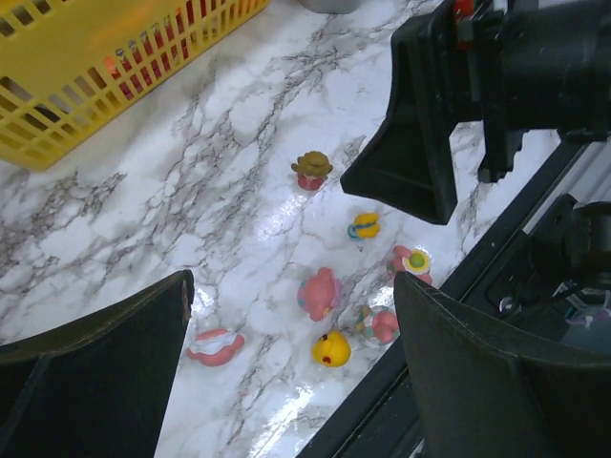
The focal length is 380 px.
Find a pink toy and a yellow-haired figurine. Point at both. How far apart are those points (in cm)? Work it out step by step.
Pink toy: at (319, 295), depth ≈ 40.2 cm
Yellow-haired figurine: at (366, 228), depth ≈ 43.1 cm
Difference across the image ≈ 9.1 cm
Depth difference = 43.1 − 40.2 = 2.9 cm
Straight-line distance = √(difference across the image² + depth difference²) = √(9.1² + 2.9²) = 9.6 cm
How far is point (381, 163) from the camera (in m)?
0.23
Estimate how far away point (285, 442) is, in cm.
42.1
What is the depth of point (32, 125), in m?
0.36
